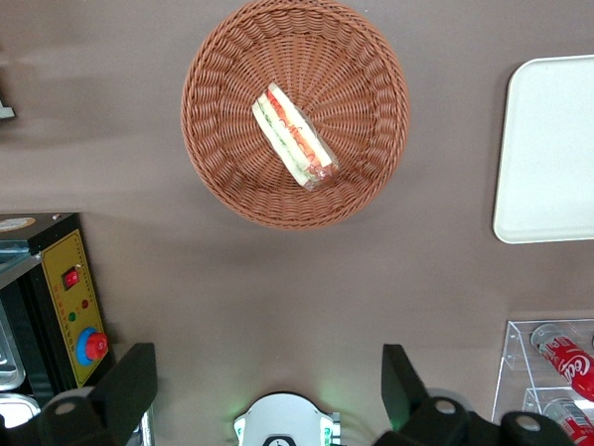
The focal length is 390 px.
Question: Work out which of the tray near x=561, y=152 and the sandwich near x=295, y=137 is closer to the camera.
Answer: sandwich

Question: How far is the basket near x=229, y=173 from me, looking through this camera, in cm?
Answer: 55.2

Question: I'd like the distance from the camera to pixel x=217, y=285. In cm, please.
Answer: 64.2

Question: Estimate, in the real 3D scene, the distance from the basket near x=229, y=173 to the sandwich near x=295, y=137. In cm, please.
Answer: 13.6

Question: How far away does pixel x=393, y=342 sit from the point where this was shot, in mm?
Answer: 672

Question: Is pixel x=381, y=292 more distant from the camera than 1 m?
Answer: no

